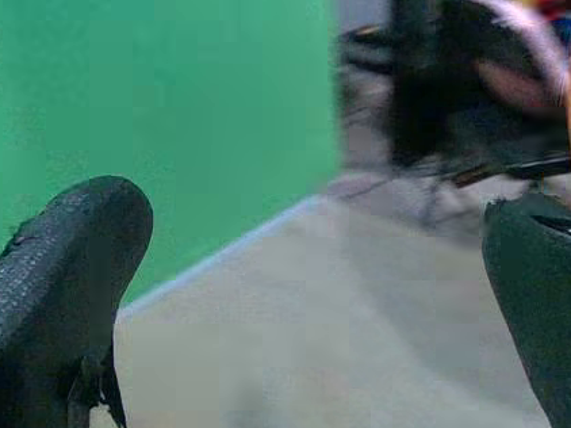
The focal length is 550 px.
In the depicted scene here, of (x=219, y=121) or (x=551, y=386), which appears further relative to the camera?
(x=219, y=121)

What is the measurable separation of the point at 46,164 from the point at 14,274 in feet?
0.906

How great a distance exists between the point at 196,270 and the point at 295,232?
86 mm

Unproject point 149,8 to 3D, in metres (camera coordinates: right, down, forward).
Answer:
(-0.085, -0.128, 0.331)

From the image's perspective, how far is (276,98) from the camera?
43.5cm

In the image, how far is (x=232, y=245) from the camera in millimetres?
448

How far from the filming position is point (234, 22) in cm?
38.1

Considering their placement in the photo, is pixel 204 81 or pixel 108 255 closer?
pixel 108 255

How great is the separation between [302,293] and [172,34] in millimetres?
197

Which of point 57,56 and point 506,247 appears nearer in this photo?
point 506,247

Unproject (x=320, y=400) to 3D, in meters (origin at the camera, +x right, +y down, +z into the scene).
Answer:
(0.019, 0.103, 0.313)

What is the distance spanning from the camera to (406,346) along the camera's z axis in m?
0.338

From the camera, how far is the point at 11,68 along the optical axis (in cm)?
28.6

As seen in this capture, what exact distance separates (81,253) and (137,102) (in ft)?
0.961

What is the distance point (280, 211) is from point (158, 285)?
12.6cm

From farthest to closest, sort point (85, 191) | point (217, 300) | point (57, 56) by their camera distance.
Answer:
point (217, 300) → point (57, 56) → point (85, 191)

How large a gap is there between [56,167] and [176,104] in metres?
0.091

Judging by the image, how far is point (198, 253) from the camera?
428 mm

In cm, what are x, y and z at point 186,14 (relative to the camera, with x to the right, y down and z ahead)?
(-6.5, -13.1, 35.1)

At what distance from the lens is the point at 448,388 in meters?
0.309

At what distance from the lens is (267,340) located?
35.7 centimetres

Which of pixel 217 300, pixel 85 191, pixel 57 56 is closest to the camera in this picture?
pixel 85 191

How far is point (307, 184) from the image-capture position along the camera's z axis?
0.499 metres
